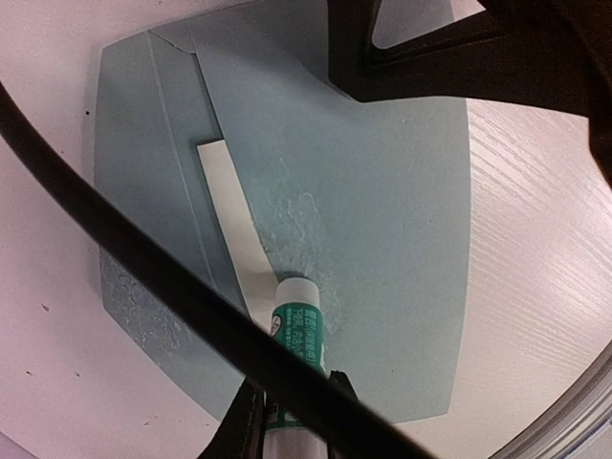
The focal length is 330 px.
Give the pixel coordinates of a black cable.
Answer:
(143, 273)

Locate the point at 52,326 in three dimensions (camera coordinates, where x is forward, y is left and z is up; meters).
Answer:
(0.161, 0.157, -0.066)

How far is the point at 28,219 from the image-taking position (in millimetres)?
133

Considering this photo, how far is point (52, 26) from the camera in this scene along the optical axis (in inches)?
3.82

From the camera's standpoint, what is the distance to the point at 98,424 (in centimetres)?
20.2

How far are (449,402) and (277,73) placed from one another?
7.73 inches

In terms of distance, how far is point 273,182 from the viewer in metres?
0.12

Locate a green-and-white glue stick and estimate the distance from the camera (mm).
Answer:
(299, 325), 106 mm

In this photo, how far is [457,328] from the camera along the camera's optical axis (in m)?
0.14

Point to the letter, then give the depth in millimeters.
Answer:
(228, 215), 124 millimeters

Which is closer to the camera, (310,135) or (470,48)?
(470,48)

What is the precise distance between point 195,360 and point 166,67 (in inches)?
5.51

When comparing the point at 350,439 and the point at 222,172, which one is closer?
the point at 350,439

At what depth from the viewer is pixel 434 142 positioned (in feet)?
0.36

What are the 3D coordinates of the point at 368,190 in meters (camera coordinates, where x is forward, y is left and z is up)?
(0.118, -0.026, 0.012)

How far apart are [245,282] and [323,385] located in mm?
62

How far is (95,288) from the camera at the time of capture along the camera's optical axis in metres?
0.14

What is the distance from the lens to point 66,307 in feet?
0.50

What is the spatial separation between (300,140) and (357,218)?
36 millimetres

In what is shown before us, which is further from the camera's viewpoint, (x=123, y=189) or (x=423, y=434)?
(x=423, y=434)

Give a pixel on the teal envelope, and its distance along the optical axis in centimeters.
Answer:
(382, 220), 12.2 centimeters
